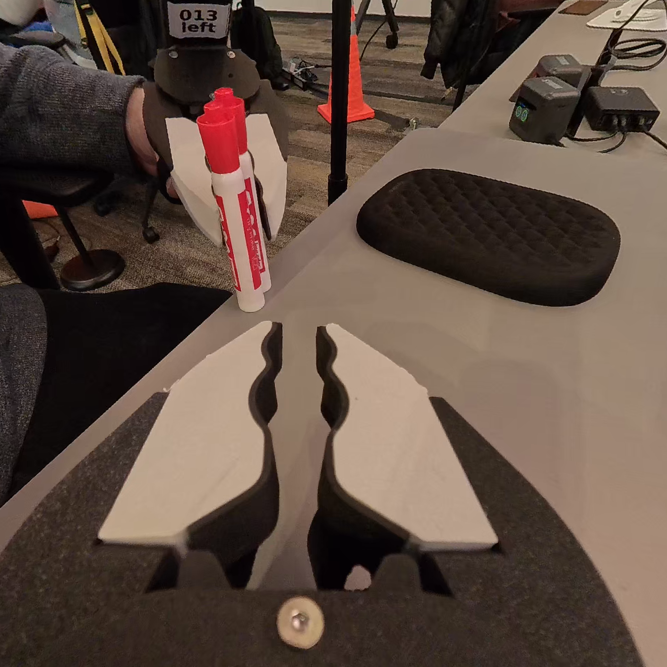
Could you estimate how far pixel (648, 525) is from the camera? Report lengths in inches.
Estimated at 6.8in.

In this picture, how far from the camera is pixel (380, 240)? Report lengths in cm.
The camera is 30.8cm from pixel (380, 240).

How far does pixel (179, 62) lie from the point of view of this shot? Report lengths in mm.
Approximately 265mm.

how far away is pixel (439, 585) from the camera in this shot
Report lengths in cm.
Roughly 5.8cm from the viewpoint.

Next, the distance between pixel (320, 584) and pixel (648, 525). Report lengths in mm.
I'd say 143mm.

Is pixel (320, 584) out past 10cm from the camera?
yes

